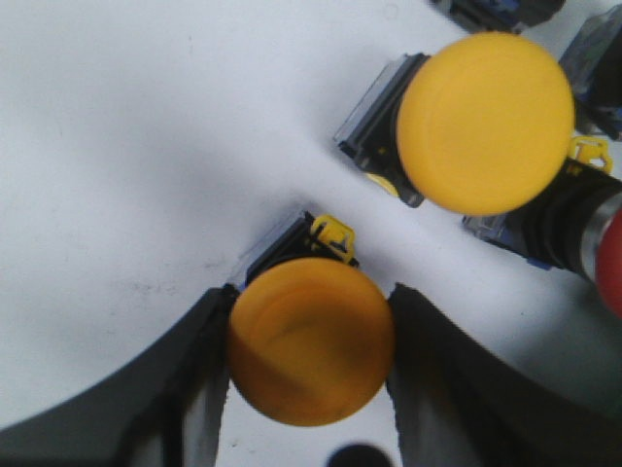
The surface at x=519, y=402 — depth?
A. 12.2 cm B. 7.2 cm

B

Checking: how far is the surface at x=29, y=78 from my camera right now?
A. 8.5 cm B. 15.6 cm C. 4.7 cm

B

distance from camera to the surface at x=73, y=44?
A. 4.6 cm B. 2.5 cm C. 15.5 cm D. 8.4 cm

C

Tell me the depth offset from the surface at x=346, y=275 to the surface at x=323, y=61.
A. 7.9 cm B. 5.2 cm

B

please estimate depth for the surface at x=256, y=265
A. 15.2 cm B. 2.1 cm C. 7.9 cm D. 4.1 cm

A

